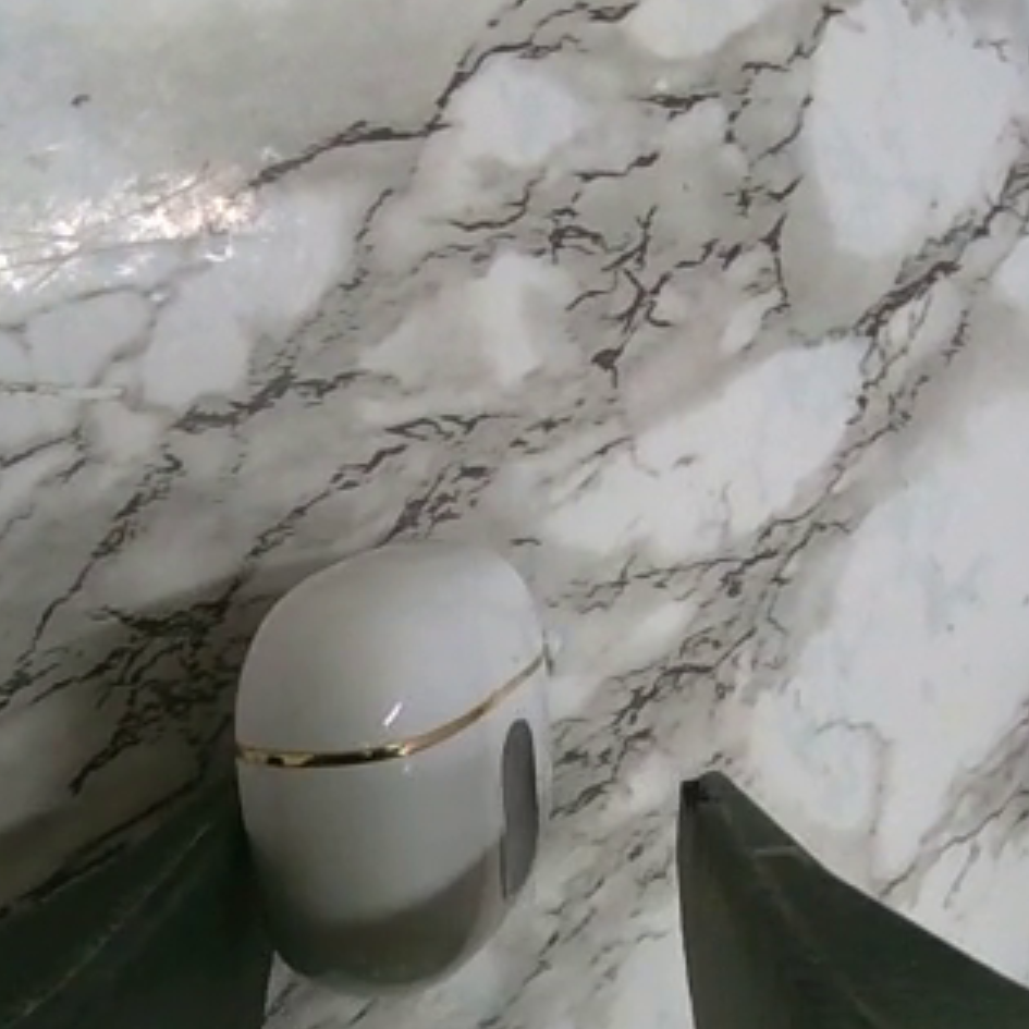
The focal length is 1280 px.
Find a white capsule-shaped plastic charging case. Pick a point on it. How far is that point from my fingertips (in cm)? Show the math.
Where the fingertips would meet: pixel (476, 801), depth ≈ 14.9 cm
White capsule-shaped plastic charging case: pixel (396, 681), depth ≈ 12.3 cm
Forward = object depth - fingertip depth = 12.3 - 14.9 = -2.6 cm
Right of the fingertips ≈ -0.7 cm
Down from the fingertips ≈ -1.5 cm
Straight-line distance = sqrt(forward^2 + right^2 + down^2) = sqrt((-2.6)^2 + (-0.7)^2 + (-1.5)^2) = 3.1 cm
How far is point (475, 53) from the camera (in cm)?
16.3
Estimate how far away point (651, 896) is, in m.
0.201
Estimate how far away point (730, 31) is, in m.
0.192
